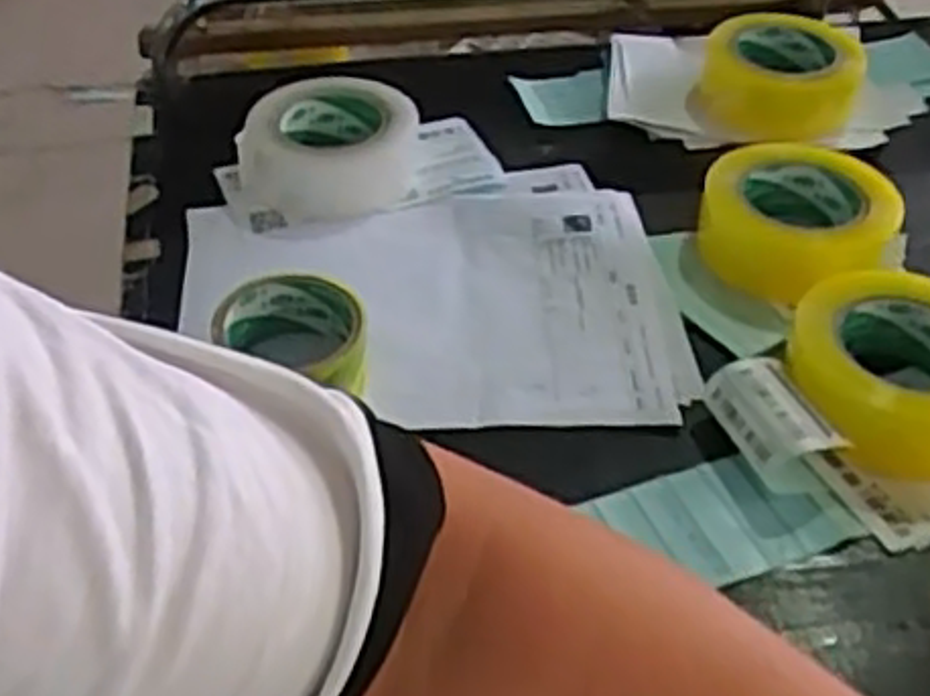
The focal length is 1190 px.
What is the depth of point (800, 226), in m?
0.816
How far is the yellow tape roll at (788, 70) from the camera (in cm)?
101.0
